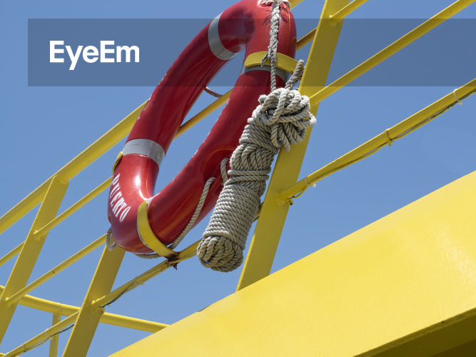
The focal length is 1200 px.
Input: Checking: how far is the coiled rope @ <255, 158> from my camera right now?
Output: About 2.89 m from the camera.
